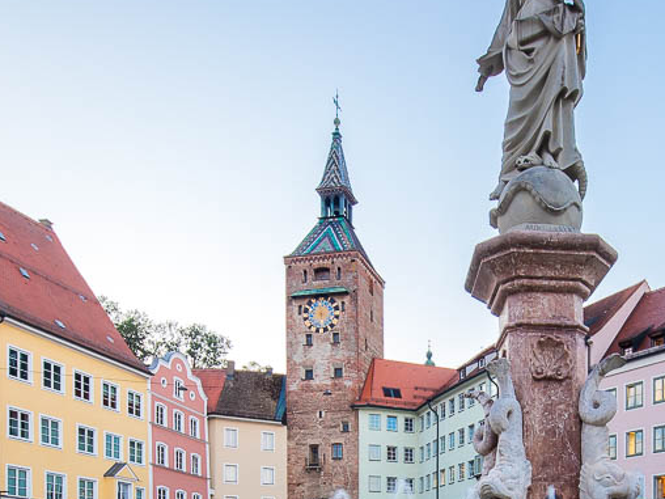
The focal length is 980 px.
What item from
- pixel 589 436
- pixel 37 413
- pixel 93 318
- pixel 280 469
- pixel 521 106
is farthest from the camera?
pixel 280 469

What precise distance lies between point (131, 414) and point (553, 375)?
50830mm

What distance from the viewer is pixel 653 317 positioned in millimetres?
49572

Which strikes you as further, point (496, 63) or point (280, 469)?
point (280, 469)

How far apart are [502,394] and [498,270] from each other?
3.48 ft

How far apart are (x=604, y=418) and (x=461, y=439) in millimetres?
60964

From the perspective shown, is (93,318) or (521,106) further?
(93,318)

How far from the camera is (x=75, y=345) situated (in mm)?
50275

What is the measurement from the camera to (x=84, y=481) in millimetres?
50161

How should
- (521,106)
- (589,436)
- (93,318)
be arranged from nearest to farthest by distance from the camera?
(589,436)
(521,106)
(93,318)

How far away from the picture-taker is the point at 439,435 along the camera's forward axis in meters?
72.0

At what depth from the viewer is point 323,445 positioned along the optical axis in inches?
3038

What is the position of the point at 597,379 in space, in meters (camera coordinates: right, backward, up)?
(2.11, -7.61, -1.03)

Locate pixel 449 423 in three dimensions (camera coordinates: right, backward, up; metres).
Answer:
(8.46, -70.23, -12.58)

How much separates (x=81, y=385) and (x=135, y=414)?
605 centimetres

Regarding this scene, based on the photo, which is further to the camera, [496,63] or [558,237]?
[496,63]

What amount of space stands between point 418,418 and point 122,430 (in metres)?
30.4

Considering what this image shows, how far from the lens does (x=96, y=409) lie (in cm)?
5237

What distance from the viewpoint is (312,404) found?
258ft

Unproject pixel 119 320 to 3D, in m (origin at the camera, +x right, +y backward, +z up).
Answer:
(-16.13, -78.54, -5.51)

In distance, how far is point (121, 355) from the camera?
5561 centimetres

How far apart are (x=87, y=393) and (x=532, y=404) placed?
1836 inches

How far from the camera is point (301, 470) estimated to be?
7695 centimetres
